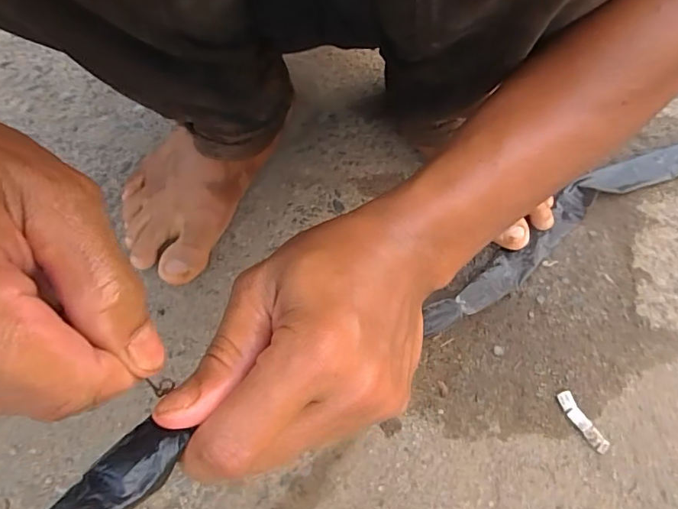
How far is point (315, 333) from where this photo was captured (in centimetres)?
18.4

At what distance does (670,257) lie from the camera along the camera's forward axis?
0.409 m

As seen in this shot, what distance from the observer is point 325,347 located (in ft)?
0.598

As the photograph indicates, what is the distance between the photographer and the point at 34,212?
160 mm

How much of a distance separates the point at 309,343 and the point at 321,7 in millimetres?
269

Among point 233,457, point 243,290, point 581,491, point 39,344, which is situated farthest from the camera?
point 581,491

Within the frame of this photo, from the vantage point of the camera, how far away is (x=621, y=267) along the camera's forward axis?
408 millimetres

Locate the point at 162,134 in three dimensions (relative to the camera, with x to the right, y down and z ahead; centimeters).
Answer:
(-17.6, -12.2, 52.0)

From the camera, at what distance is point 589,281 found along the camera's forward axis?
40.3 centimetres

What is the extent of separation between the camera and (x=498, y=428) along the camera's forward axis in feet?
1.153

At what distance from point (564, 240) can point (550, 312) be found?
0.073 m

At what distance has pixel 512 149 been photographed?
0.726 feet

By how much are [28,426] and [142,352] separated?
0.266m

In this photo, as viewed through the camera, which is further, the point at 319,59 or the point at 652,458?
the point at 319,59

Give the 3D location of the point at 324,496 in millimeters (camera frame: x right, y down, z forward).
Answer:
(-8, 163, 340)

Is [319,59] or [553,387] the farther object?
[319,59]

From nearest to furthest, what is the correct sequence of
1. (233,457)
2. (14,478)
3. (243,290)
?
(233,457) → (243,290) → (14,478)

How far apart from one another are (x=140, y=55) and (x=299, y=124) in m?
0.256

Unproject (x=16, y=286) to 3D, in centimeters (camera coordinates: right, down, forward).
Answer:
(-8.4, 0.8, 14.0)

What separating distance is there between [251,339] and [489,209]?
126mm

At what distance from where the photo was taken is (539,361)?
37.4 cm

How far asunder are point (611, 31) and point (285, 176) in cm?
33.0

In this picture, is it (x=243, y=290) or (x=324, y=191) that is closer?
(x=243, y=290)
